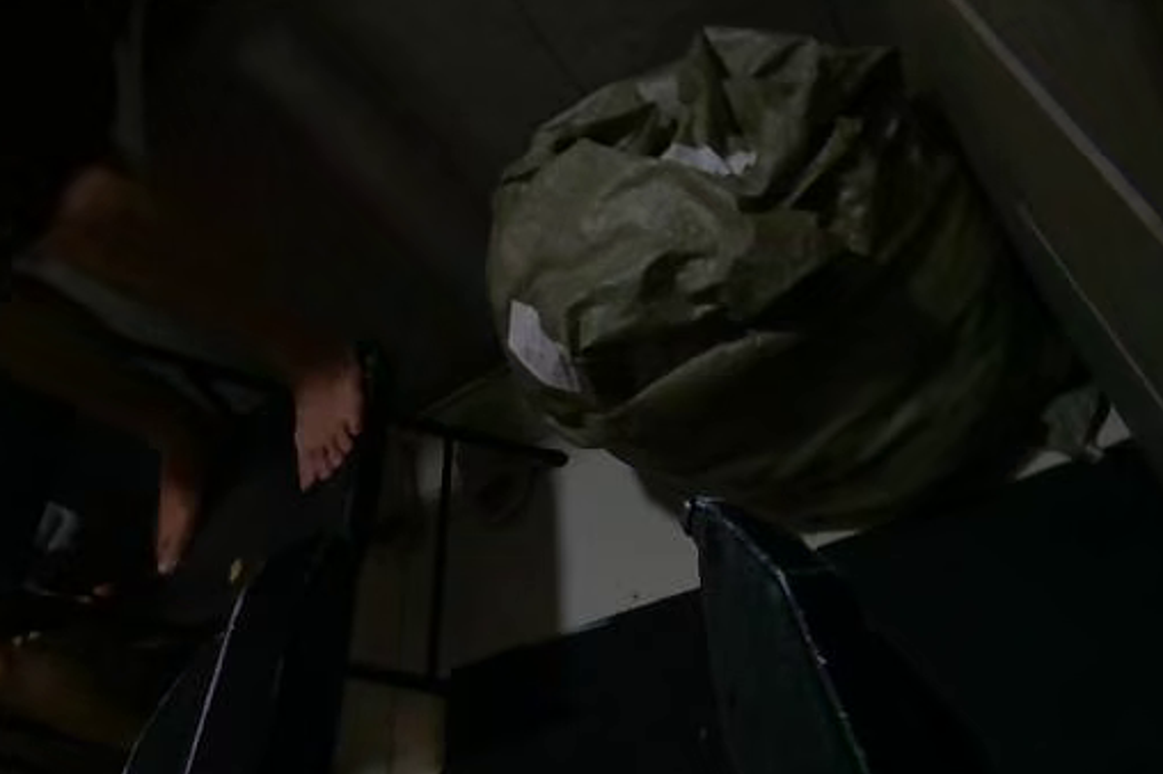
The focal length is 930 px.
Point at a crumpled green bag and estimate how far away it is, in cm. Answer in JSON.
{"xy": [752, 275], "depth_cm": 81.3}
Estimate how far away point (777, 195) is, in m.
0.830
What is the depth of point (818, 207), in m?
0.829
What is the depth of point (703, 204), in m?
0.841
